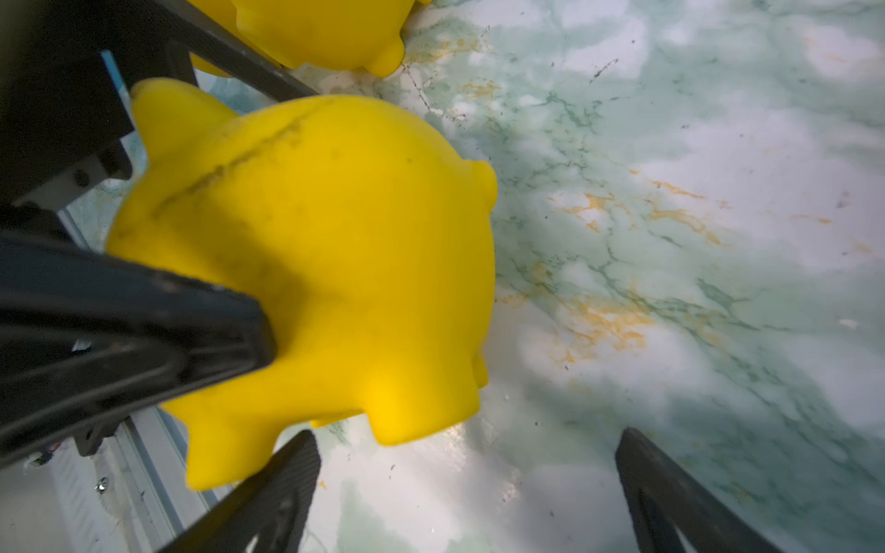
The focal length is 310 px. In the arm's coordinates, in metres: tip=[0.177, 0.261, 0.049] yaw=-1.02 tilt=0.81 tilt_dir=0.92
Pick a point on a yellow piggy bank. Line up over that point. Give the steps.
Yellow piggy bank: at (318, 204)
Spot straight below the gripper: (495, 425)
Error right in the image ≈ -0.015 m
Error up in the image ≈ 0.055 m
Image right, in the arm's axes = (cos(yaw), sin(yaw)) = (cos(-1.02), sin(-1.02)) = (0.523, -0.852)
Image up, in the arm's axes = (-sin(yaw), cos(yaw)) = (0.852, 0.523)
Move = error right × image right + error up × image up = -0.015 × (0.523, -0.852) + 0.055 × (0.852, 0.523) = (0.039, 0.042) m
Goal = tip + move = (0.177, 0.261) + (0.039, 0.042) = (0.216, 0.303) m
Length of the move = √(0.039² + 0.042²) = 0.057 m
Already lined up (within 0.02 m)? 0.057 ≥ 0.02, so no
